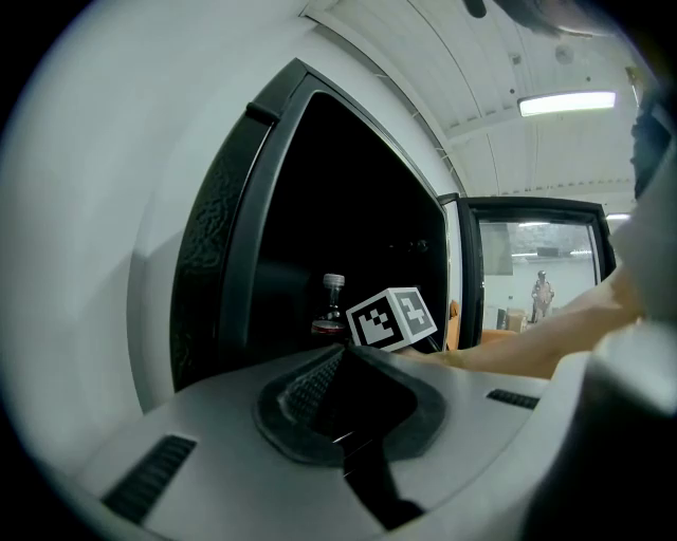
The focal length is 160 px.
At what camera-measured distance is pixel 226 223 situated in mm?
62

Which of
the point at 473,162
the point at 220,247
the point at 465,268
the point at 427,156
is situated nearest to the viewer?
the point at 220,247

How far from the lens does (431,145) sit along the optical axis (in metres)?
1.502

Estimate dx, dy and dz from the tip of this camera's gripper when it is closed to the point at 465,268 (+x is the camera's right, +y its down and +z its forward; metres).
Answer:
(0.222, -0.051, 0.141)

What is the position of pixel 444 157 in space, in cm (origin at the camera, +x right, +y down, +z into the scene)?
(142.4, -151.1, 170.4)

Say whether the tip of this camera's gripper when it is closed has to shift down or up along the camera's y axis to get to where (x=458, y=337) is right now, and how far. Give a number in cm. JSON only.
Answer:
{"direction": "down", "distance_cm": 7.4}

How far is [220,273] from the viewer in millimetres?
60

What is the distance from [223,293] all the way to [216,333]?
1.8 cm

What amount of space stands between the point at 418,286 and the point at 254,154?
0.332 meters

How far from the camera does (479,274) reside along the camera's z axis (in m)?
0.242

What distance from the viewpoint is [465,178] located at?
6.361ft

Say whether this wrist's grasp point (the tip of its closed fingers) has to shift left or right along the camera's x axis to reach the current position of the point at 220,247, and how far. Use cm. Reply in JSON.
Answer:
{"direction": "left", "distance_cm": 6.1}

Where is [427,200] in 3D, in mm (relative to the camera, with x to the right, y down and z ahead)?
(156, -122, 253)

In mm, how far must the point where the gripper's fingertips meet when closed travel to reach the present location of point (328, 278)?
185

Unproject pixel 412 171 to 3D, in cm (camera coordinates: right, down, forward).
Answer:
(10.4, -14.1, 20.2)

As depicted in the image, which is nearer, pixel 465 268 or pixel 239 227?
pixel 239 227

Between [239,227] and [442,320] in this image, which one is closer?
[239,227]

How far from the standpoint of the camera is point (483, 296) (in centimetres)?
23.5

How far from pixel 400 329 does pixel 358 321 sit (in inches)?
2.05

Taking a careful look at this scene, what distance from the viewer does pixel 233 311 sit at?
6.2cm

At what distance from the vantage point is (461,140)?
1342mm

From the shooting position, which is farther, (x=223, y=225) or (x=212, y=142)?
(x=212, y=142)

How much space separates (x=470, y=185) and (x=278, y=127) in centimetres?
347.9

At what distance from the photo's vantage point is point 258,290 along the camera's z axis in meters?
0.343

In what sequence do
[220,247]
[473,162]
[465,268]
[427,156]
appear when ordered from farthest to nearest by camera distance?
[473,162], [427,156], [465,268], [220,247]

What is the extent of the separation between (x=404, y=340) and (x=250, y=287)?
14.3 centimetres

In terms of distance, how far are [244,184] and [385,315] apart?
0.539ft
